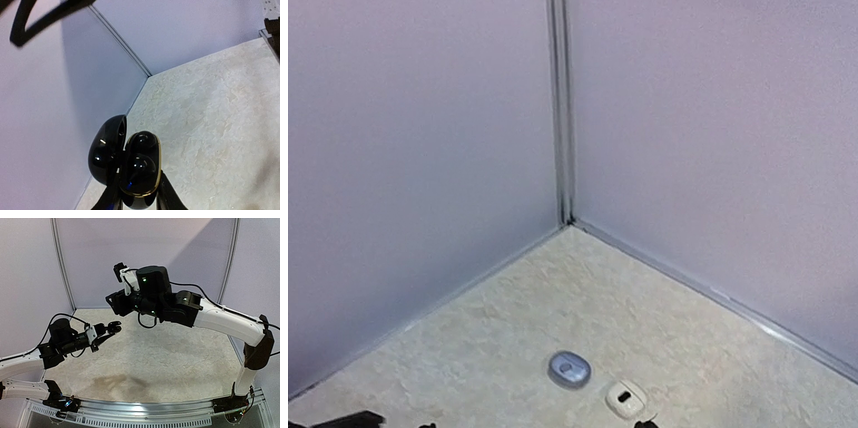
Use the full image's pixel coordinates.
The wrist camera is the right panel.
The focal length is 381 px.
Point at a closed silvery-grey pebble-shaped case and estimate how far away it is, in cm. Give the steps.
Pixel: (569, 369)
Edge pixels: (563, 387), (575, 353)
Apparent size = sqrt((575 - 563)^2 + (387 - 353)^2) = 36 px
Actual size ≈ 5.2 cm
Distance = focal length * actual size / apparent size = 381 * 5.2 / 36 = 55.0 cm
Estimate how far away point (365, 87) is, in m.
0.460
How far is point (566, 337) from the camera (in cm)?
59.5
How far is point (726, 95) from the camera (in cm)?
47.2
